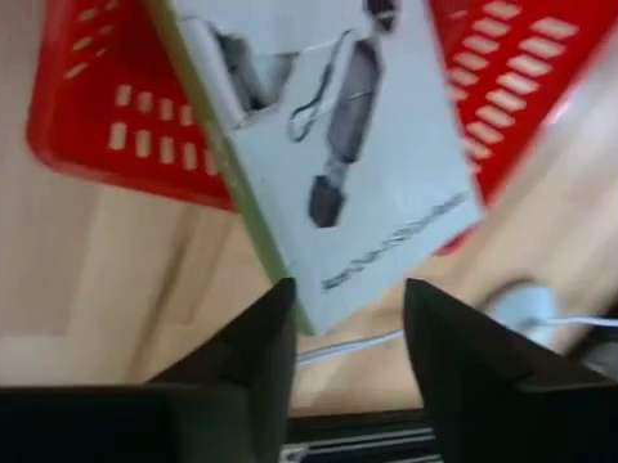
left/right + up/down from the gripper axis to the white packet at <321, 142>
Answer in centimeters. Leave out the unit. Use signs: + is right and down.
-1.0, -3.7
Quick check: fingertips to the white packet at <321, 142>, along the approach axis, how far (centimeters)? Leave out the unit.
2.8
